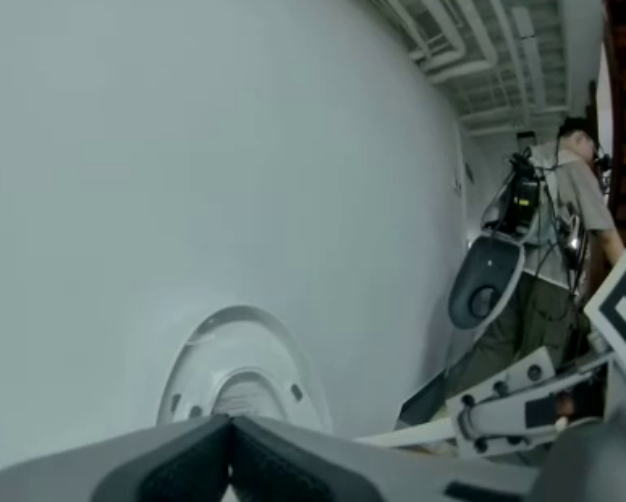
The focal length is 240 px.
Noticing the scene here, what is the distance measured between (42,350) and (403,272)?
126.2 centimetres

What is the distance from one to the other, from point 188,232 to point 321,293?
0.42 m

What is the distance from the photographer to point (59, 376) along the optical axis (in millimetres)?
237

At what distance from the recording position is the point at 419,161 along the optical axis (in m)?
1.37

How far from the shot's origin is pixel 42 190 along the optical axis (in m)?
0.25

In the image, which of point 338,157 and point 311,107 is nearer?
point 311,107

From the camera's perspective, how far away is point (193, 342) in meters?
0.38

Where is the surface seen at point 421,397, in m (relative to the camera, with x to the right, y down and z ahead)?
(0.786, 0.932, 1.504)

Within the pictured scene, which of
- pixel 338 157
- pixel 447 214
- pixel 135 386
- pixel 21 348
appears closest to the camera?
pixel 21 348

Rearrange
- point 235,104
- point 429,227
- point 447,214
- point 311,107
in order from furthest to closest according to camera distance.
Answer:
point 447,214 → point 429,227 → point 311,107 → point 235,104

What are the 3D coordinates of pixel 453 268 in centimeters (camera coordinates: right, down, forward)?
(104.9, 9.7, 183.4)

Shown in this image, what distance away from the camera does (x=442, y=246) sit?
160.8cm

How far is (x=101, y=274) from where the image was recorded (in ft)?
1.05

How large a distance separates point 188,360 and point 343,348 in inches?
22.58

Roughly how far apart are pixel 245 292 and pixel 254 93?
0.51m

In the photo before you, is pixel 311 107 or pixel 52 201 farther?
pixel 311 107

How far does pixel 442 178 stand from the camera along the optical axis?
5.507 feet

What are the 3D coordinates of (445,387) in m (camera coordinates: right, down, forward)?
(1.074, 0.973, 1.707)

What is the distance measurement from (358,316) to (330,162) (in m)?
0.52

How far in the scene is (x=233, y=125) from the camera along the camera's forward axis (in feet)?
1.77

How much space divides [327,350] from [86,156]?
800 mm

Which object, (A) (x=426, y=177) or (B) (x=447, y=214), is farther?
(B) (x=447, y=214)

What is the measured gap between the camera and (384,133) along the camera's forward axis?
3.537 feet
